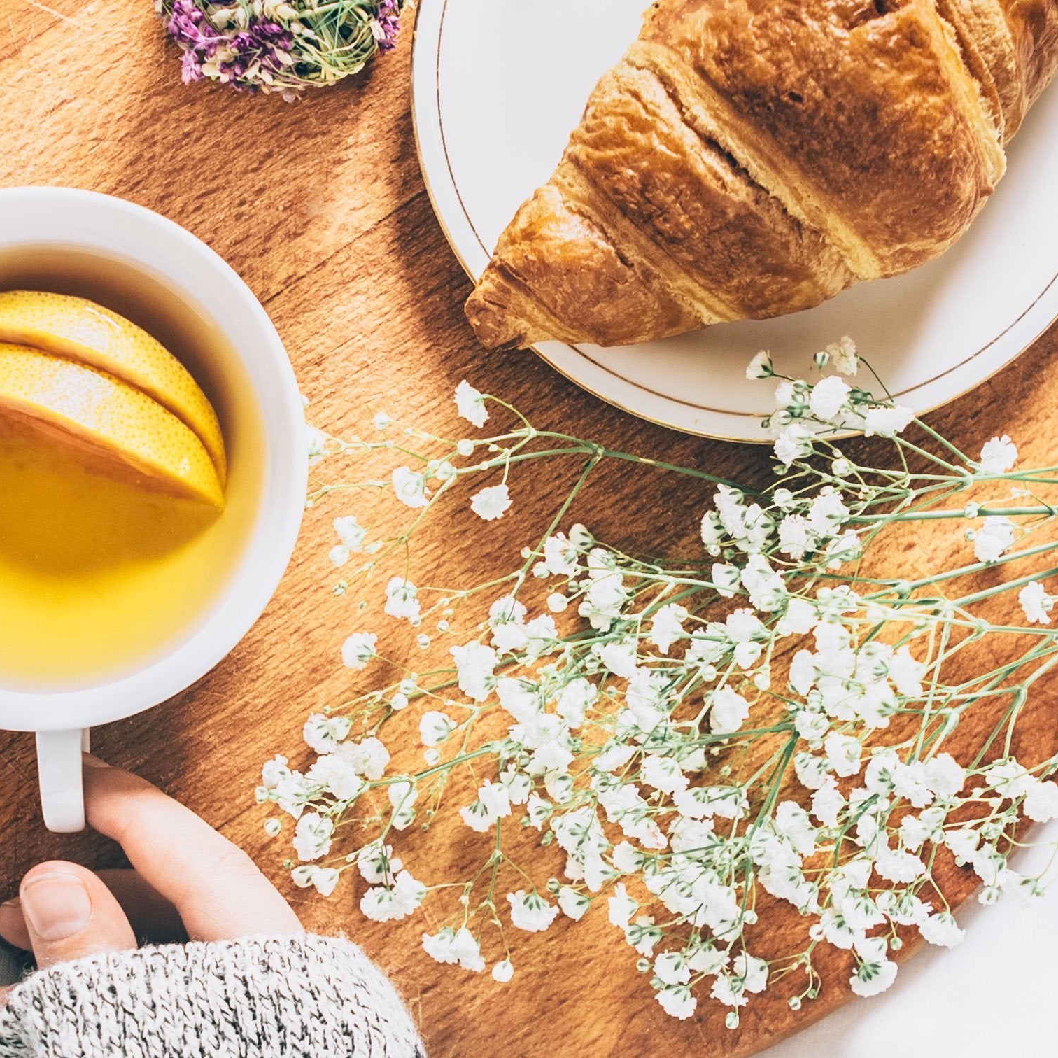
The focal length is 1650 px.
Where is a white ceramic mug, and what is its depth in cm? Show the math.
Pixel: (72, 266)
Endpoints: (42, 816), (48, 188)
Span in the image = √((48 − 42)² + (816 − 188)²) = 628 px
Physical span ≈ 11.7 cm
Distance from the camera = focal length × physical span ÷ span in the image = 1650 × 11.7 ÷ 628 = 30.7 cm
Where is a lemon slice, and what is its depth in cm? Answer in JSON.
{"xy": [72, 415], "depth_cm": 30.0}
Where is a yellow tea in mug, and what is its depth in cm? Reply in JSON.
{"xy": [14, 541], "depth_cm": 31.9}
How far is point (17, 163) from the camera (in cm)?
34.0
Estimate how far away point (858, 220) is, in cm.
30.6
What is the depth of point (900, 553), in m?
0.348
